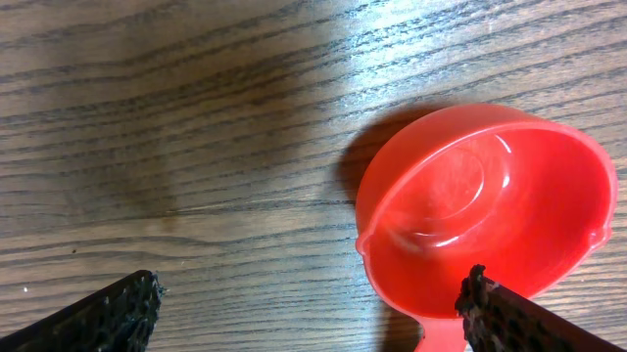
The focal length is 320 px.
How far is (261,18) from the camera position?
0.290ft

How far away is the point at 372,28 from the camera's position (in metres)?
0.09

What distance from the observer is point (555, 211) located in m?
0.09

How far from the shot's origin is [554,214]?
0.290ft

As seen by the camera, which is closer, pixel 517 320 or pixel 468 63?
pixel 517 320

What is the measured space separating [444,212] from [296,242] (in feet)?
0.17

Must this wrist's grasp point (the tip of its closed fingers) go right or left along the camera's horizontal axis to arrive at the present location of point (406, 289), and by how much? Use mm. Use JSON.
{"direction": "right", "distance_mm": 27}

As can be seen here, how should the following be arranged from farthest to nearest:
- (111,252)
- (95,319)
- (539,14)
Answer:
(111,252)
(539,14)
(95,319)

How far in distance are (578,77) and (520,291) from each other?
0.07m

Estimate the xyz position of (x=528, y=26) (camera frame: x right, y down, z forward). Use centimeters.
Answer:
(6.3, -4.4, 9.2)

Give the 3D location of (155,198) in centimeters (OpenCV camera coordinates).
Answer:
(-5.4, 0.7, 10.7)

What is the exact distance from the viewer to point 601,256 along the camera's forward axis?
0.12 meters

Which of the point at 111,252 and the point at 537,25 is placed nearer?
the point at 537,25

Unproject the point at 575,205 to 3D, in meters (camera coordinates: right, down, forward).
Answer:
(0.069, 0.008, 0.083)

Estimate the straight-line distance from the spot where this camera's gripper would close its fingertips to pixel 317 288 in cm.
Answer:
3.0

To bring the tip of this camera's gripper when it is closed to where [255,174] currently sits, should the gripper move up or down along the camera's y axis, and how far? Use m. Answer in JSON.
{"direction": "up", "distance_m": 0.034}

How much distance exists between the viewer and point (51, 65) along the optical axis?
9.0cm

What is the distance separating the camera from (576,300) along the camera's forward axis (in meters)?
0.13

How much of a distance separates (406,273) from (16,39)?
5.12 inches

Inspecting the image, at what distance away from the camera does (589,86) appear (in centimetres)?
9.9

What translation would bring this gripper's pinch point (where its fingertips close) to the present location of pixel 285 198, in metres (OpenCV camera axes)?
(-0.009, -0.026, 0.014)

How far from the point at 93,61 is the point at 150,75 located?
0.02m

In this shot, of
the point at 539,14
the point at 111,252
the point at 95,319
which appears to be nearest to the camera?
the point at 95,319

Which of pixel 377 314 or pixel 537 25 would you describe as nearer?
pixel 537 25

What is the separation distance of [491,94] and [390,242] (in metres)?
0.06

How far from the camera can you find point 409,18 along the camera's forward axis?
0.295 ft

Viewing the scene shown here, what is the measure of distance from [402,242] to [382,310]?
0.138 feet
